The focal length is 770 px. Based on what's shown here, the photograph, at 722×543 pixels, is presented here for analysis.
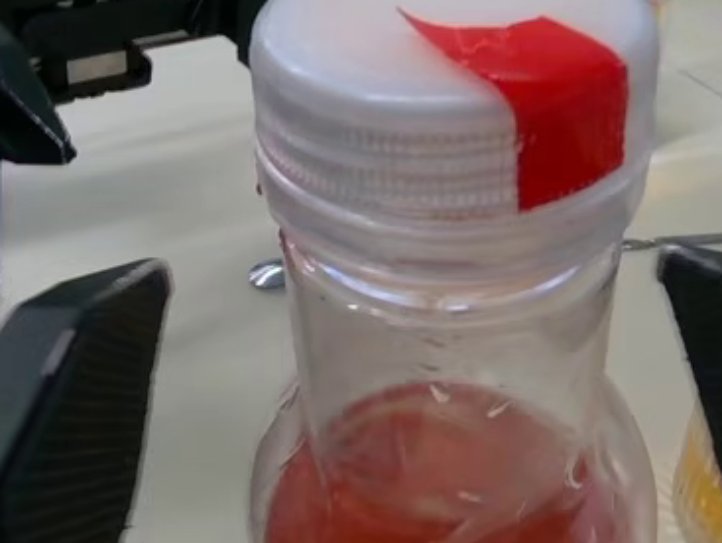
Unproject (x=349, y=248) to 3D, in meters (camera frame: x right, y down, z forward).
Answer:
(-0.001, -0.002, 0.068)

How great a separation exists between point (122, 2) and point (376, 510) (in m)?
0.18

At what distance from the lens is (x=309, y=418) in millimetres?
96

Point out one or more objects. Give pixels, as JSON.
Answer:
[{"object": "juice bottle", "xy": [445, 402]}]

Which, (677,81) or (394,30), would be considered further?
(677,81)

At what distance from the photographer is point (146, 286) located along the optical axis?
0.10 meters

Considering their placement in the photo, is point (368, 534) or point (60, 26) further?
point (60, 26)

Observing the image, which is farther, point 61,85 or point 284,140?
point 61,85

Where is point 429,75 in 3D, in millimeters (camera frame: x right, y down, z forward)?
(5, -16, 60)

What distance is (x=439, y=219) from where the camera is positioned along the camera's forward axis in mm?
63

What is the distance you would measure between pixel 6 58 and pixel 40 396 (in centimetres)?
12.7

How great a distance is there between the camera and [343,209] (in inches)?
2.58

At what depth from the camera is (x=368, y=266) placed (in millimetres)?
69

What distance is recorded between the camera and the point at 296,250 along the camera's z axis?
0.07 meters

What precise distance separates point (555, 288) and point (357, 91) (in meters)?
0.03

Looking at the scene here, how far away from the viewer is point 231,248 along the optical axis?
34.9cm

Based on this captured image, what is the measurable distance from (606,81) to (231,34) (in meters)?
0.19

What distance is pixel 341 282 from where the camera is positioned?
0.235ft
